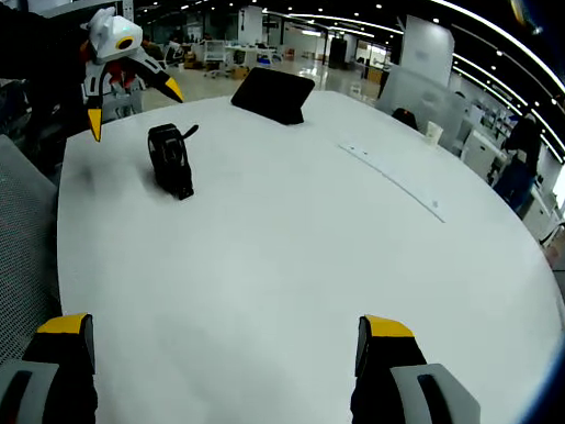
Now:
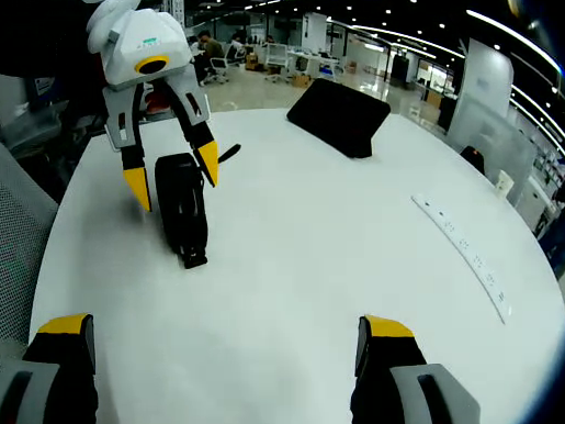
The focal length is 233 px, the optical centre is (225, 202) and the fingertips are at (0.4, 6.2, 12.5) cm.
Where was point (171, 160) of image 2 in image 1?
[159, 128]
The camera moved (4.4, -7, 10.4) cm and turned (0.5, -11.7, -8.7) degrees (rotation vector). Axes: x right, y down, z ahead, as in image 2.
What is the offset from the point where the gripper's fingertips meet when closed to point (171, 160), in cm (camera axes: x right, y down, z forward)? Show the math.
Match in image 1: (159, 128)
Lens distortion: small
With the camera's turn undone = (159, 128) rotated by (-0.5, 11.7, 8.7) degrees = (219, 127)
Parallax in x = 219 - 171 = 48 px
Pixels from centre = 219 - 225 = -6 px
Depth = (focal length × move right - pixels from centre × move ahead) / parallax = (233 × 4.4 - (-6) × 10.4) / 48 = (1025.2 - (-62.4)) / 48 = 1087.6 / 48 = 22.7 cm
Right of the camera ≈ -5.4 cm
Down from the camera ≈ -4.2 cm
Offset = (right, down, depth) - fingertips = (-5.4, -4.2, 22.7) - (0.4, 6.2, 12.5) = (-5.8, -10.4, 10.2) cm
Between the fingers? no
